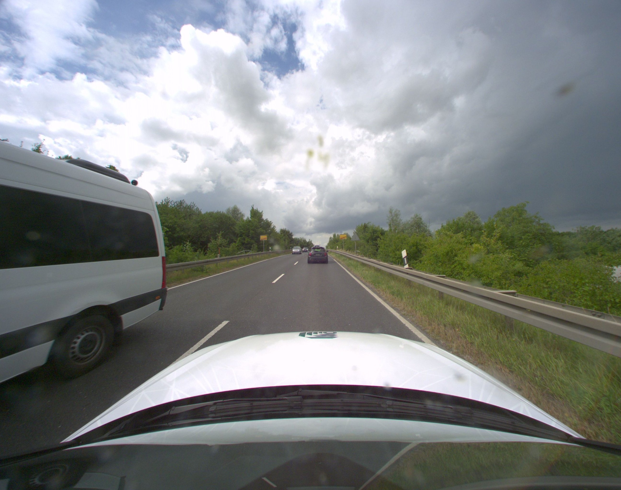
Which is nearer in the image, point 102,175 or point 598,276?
point 102,175

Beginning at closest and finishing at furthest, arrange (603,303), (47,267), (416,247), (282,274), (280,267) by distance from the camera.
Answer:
(47,267) → (603,303) → (282,274) → (416,247) → (280,267)

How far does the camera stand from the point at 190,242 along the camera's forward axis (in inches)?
206

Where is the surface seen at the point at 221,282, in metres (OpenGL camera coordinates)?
(-4.04, -1.65, -10.04)

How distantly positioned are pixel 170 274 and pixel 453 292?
215 inches

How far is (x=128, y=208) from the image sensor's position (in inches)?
141

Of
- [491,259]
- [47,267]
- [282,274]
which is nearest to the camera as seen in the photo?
[47,267]

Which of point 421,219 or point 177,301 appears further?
point 421,219

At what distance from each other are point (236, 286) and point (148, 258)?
514 cm

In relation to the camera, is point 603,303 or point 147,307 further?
point 603,303

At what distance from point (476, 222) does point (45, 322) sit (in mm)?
25894

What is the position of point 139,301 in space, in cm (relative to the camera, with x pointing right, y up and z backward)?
(-275, -90, -365)

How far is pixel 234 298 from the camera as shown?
683cm

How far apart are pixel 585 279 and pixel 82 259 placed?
799 centimetres

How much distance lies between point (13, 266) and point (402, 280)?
8276 millimetres

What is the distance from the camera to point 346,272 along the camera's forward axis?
12.7m

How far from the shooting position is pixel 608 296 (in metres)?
4.16

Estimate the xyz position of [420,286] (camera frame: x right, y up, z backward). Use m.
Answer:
(3.18, -1.27, -6.98)

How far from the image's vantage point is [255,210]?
147ft

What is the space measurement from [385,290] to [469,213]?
2036cm

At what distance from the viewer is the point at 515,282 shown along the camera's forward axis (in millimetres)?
6432

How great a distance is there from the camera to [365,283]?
353 inches

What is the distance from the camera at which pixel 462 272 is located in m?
7.35
